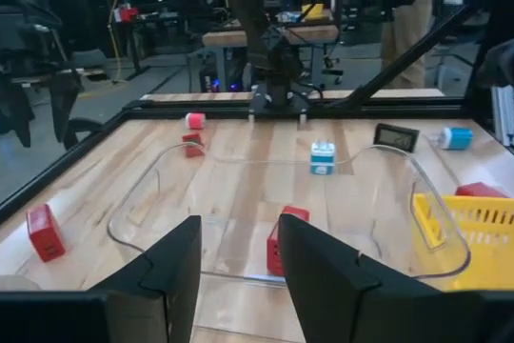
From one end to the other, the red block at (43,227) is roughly 2.7 inches.
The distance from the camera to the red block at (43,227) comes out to 14.2 inches.
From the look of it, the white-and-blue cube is 18.4 inches from the camera.
